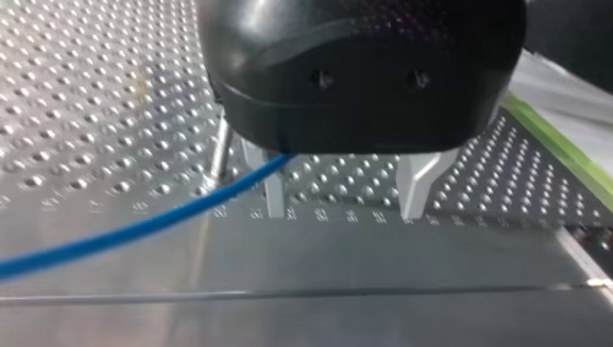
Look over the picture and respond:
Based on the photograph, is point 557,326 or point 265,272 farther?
point 557,326

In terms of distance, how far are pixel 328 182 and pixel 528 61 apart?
0.58 metres

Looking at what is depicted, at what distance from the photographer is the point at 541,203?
0.35 meters

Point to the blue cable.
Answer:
(146, 230)

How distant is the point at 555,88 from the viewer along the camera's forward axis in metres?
0.61

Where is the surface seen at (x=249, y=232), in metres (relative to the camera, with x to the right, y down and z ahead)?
(-0.033, 0.024, 0.233)

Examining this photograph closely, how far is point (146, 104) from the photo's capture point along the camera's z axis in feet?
0.97

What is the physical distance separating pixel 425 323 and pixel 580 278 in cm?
13.7

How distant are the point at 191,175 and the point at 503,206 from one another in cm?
22.7

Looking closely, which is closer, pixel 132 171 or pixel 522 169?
pixel 132 171

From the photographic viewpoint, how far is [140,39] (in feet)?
1.19

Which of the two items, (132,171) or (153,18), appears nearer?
(132,171)

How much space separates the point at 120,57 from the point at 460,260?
28.0cm

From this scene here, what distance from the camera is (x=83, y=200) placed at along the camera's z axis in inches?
8.54

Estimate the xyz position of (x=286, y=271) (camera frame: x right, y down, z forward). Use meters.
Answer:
(-0.012, 0.042, 0.220)

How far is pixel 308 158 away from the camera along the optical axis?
302 millimetres

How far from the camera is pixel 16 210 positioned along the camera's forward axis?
201 millimetres

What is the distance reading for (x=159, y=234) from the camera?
21.4 centimetres
